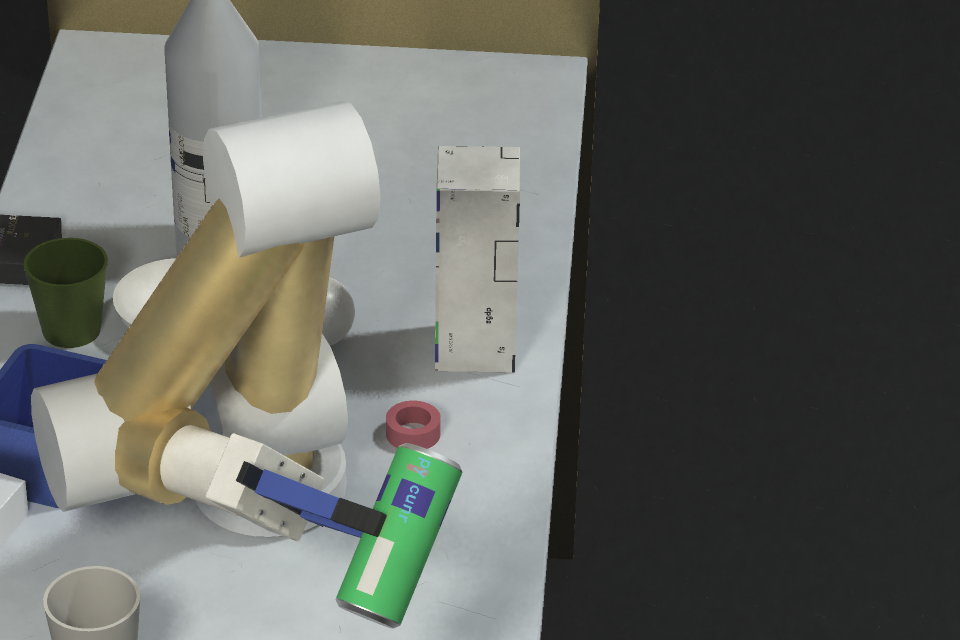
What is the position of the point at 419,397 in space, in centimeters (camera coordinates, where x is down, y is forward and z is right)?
(7.1, 266.6, -5.6)

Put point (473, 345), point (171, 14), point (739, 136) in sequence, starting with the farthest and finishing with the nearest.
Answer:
1. point (739, 136)
2. point (171, 14)
3. point (473, 345)

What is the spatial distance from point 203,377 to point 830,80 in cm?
233.6

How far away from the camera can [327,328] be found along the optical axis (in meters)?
2.685

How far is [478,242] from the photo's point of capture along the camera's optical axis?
2.608 metres

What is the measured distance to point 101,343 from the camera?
2.723m

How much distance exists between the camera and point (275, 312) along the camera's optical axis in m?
2.340

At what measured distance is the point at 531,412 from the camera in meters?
2.651

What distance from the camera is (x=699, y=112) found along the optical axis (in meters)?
4.399

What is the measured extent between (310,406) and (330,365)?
0.040 meters

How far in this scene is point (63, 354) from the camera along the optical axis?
257.8 centimetres

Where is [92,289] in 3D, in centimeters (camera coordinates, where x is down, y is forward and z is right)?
(-2.8, 267.8, -35.7)

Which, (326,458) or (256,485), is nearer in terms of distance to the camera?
(256,485)

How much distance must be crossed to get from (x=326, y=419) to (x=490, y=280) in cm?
24.8

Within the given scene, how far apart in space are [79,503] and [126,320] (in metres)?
0.399

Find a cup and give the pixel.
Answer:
(68, 289)

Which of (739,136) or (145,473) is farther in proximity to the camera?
(739,136)

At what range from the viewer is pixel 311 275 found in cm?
231.5

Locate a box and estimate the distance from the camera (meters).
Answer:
(476,258), 2.619 meters
